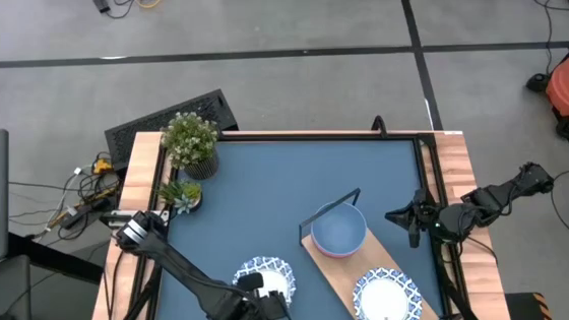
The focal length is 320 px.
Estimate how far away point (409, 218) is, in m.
0.835
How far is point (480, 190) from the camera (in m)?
0.770
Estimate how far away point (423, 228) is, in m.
0.838
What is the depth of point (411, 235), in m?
0.777
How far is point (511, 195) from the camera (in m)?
0.778
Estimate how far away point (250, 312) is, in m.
0.619
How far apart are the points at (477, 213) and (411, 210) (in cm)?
16.2
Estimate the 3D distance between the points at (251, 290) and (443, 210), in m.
0.509
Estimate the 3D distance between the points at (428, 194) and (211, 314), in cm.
56.8
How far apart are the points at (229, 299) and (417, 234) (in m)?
0.460
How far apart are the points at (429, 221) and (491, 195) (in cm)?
15.2
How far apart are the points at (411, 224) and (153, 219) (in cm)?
59.0
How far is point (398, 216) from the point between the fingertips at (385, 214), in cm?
4.5
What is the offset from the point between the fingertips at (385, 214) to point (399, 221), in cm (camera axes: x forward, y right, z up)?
-3.2, 2.9, -1.6
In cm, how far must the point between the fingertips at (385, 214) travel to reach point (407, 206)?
6.4
